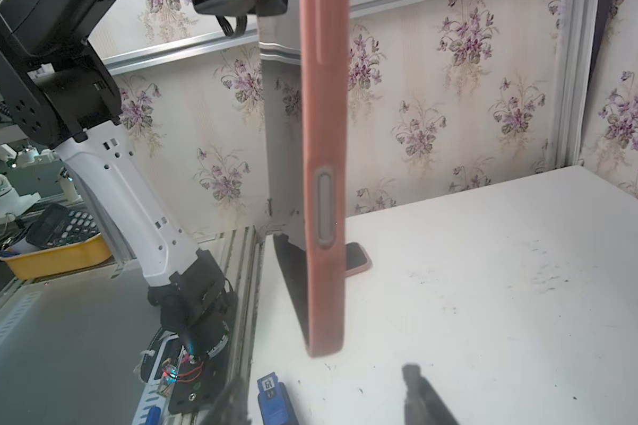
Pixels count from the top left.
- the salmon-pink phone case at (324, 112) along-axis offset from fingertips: 1.8 cm
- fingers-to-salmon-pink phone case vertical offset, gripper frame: up 6.6 cm
